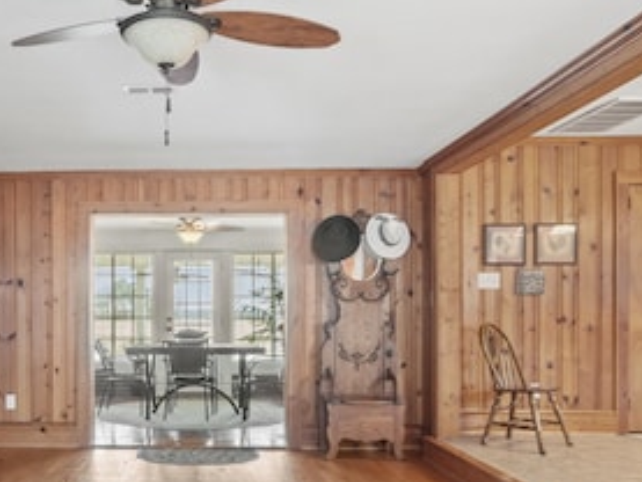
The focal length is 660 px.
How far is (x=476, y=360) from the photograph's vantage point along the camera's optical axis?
5616mm

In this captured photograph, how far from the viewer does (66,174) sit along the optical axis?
5368 mm

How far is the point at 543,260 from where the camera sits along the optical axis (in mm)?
5743

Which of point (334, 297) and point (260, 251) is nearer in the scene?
point (334, 297)

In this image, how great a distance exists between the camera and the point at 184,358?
6.46 m

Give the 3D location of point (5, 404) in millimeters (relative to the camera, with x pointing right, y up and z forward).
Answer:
(-2661, -1380, 5073)

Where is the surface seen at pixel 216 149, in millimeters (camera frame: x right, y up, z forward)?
(-802, 674, 4953)

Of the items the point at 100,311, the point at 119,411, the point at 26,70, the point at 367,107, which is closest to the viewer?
the point at 26,70

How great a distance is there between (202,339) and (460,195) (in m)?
3.37

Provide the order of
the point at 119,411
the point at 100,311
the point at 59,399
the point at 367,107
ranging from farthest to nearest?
the point at 100,311 → the point at 119,411 → the point at 59,399 → the point at 367,107

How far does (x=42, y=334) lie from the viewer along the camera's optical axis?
520cm

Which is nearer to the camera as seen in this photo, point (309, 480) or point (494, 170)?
point (309, 480)

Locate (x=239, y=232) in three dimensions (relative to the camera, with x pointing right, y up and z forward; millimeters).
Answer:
(-1239, 105, 9750)

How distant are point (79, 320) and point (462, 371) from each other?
314 cm

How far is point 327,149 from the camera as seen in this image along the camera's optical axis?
5.13 m

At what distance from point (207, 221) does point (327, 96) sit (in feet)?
17.9

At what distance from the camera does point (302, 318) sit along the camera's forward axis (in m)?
5.60

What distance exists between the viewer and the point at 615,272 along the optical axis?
229 inches

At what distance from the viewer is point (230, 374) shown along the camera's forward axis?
28.0 ft

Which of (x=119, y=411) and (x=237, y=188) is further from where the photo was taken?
(x=119, y=411)

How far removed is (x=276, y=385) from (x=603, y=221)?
176 inches

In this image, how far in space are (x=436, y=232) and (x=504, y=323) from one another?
0.92 m

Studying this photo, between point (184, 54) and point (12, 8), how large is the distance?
875 mm
